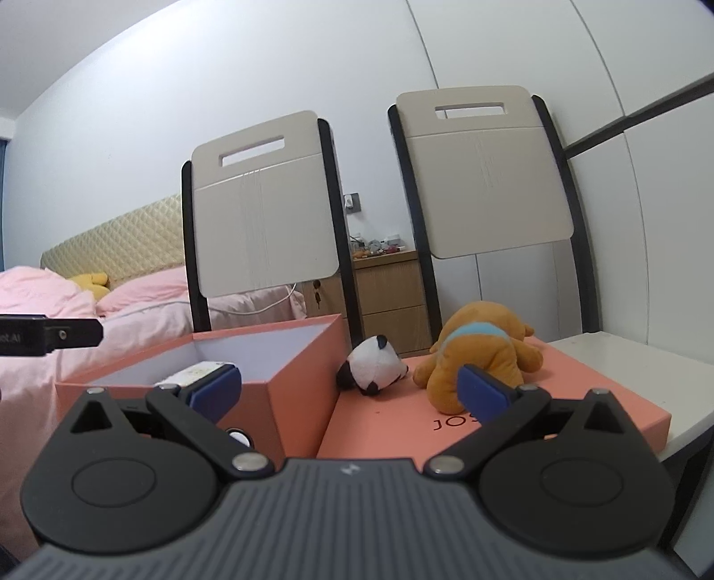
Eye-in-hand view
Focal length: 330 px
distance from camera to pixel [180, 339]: 55 centimeters
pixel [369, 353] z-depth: 36 centimeters
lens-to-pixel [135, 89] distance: 148 centimeters
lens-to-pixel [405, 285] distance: 101 centimeters
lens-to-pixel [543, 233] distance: 52 centimeters
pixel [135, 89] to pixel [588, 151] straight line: 226 centimeters
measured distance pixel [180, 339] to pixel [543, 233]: 69 centimeters
